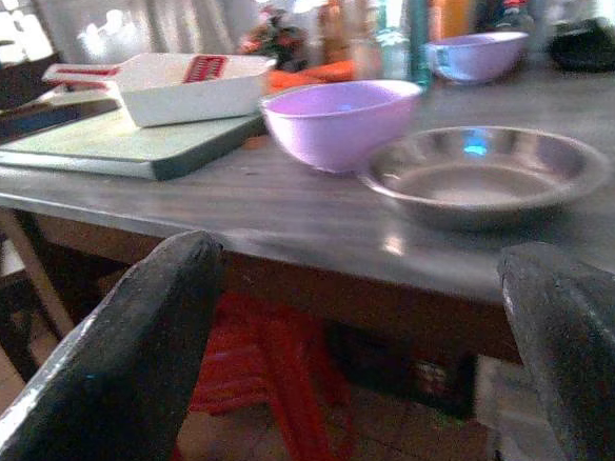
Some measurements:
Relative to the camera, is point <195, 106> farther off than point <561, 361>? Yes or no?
yes
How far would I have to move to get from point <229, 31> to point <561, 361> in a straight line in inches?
41.8 in
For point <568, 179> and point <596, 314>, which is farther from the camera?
point <568, 179>
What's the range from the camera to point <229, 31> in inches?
39.0 in
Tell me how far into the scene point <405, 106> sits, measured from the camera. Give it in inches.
12.2 in
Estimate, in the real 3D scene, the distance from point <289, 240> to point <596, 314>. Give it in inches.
8.2 in
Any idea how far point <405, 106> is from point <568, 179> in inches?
4.7 in
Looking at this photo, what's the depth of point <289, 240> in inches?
10.4 in
